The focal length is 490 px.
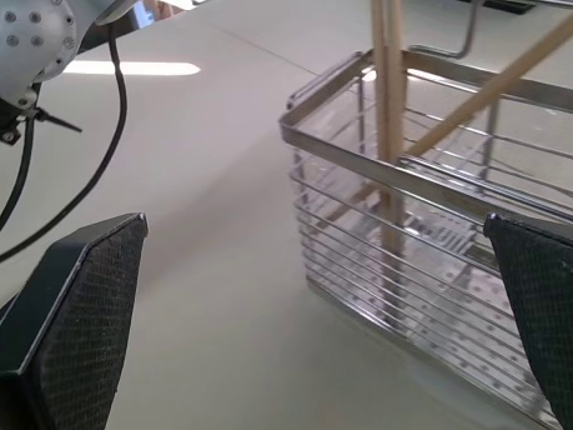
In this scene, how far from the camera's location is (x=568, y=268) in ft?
0.259

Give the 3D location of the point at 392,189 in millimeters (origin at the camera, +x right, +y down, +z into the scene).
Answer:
(42, -10, 203)

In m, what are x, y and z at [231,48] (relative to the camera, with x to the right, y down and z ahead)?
(-0.070, -0.214, 0.619)

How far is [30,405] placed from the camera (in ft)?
0.184

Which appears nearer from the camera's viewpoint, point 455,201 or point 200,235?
point 455,201

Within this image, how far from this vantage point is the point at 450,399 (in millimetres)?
277

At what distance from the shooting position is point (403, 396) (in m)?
0.280

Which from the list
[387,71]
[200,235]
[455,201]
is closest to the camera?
[455,201]

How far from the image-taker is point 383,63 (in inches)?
10.12

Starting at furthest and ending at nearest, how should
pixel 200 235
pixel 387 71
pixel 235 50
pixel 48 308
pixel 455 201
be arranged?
pixel 235 50 → pixel 200 235 → pixel 387 71 → pixel 455 201 → pixel 48 308

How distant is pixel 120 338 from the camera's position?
8.3cm

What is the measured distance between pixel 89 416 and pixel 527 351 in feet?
0.241

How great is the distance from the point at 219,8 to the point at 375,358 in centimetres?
59.4

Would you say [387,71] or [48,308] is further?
[387,71]

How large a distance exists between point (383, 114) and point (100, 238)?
0.212 metres

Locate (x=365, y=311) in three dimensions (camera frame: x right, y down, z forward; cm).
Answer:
(4.7, 5.8, 30.8)

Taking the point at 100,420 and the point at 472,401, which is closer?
the point at 100,420

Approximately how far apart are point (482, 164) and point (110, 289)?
0.825 ft

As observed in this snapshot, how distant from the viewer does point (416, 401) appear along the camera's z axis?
0.910 ft

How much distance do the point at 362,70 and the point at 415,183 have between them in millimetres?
96

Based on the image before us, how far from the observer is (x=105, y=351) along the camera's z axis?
76 mm

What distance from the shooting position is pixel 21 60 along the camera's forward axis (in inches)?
9.22
